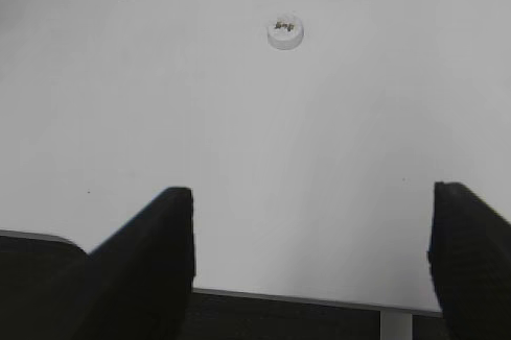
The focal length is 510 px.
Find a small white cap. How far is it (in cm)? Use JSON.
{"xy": [284, 28], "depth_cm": 43.0}
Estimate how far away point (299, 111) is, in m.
0.402
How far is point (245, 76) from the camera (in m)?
0.417
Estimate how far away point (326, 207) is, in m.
0.363
